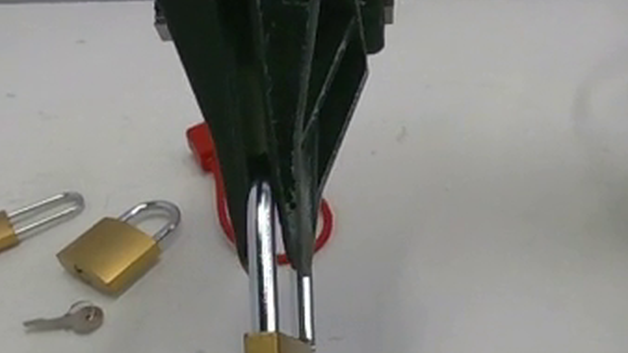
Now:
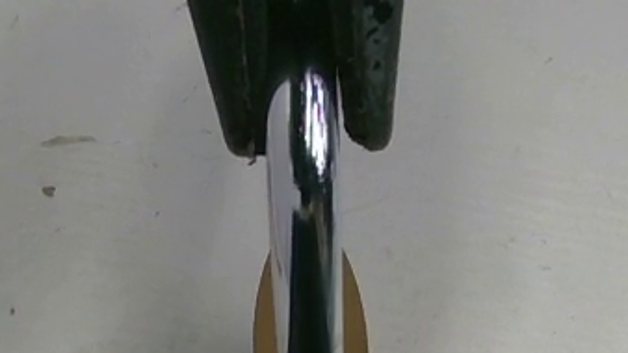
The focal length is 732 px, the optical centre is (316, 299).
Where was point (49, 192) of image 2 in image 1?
out of view
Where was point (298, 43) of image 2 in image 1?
moved
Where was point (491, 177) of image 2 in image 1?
out of view
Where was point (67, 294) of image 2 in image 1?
out of view
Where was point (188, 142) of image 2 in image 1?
out of view
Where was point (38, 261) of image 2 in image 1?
out of view
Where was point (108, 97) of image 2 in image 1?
out of view
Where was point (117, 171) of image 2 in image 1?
out of view
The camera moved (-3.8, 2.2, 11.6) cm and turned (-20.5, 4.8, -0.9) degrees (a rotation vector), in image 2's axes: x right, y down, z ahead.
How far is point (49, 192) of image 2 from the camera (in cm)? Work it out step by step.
In image 1: out of view, so can't triangulate
Depth by eye: about 19.9 cm
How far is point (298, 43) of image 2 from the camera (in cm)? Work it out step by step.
In image 1: it moved, so can't triangulate
Depth by eye: about 7.9 cm
